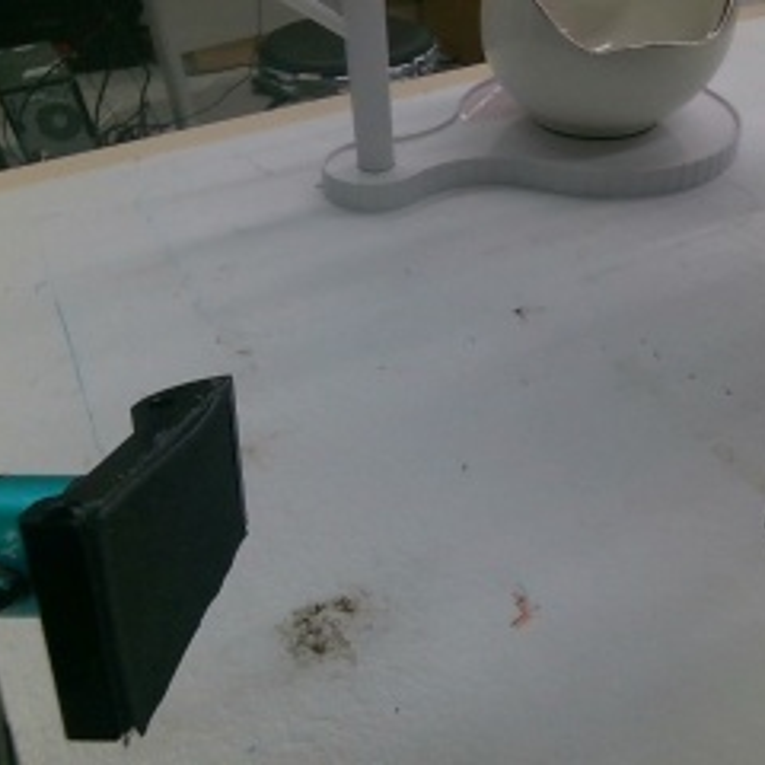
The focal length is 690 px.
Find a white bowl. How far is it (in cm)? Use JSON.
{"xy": [600, 62], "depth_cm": 33.7}
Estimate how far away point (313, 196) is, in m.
0.377
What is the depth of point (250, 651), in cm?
18.6
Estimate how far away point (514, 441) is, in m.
0.240
